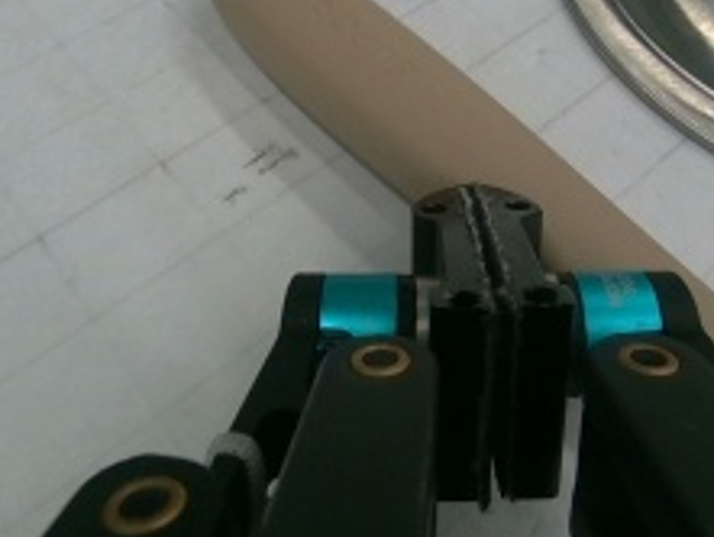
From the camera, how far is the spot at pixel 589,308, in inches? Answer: Approximately 2.9 inches
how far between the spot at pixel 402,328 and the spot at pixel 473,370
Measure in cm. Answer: Approximately 0.9 centimeters
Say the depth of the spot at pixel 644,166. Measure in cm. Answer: Approximately 12.2 centimeters
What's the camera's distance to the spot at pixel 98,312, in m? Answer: Approximately 0.112 meters
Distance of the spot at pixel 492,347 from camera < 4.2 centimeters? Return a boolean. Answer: False
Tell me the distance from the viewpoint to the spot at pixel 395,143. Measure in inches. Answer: Approximately 4.2 inches
